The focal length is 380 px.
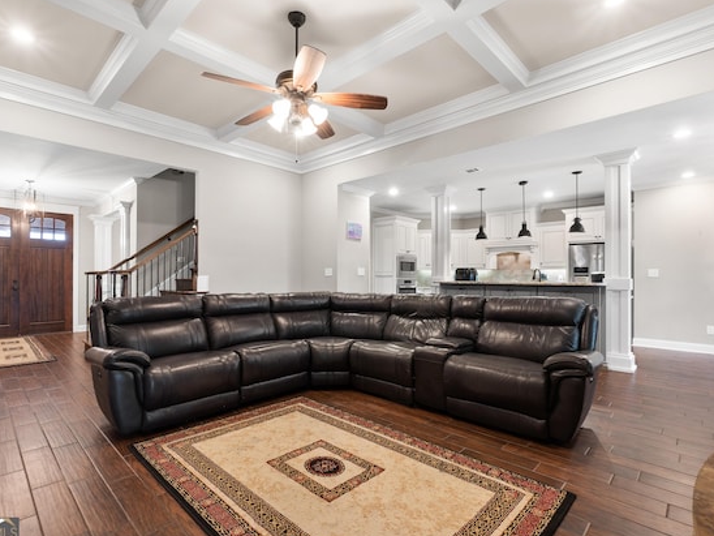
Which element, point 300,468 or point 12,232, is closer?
point 300,468

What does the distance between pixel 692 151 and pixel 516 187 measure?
2.53 metres

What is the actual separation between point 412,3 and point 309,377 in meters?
3.29

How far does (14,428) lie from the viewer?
2764mm

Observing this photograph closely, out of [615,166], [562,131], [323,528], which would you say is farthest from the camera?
[615,166]

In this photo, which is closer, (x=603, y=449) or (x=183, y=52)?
(x=603, y=449)

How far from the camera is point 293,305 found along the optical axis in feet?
14.1

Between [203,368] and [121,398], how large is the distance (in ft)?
1.89

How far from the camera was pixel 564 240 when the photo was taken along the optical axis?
25.5ft

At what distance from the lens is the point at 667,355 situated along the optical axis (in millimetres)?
5580

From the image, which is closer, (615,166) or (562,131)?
(562,131)

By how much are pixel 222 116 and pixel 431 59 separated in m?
2.60

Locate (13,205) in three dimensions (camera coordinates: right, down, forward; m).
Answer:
(-6.46, -1.18, 7.03)

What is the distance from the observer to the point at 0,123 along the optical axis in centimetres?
361

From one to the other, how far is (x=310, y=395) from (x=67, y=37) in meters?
3.65

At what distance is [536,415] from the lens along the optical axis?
2624 mm

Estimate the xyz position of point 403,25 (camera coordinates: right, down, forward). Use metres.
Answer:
(0.35, -1.85, 2.87)

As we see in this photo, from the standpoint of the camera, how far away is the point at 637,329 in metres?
6.51

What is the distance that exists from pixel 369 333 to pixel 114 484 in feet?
8.80

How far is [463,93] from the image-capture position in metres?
3.97

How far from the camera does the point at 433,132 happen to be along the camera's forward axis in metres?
4.53

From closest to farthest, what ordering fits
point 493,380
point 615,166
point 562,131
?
1. point 493,380
2. point 562,131
3. point 615,166

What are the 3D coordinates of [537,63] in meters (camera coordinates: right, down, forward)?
(1.63, -1.84, 3.41)
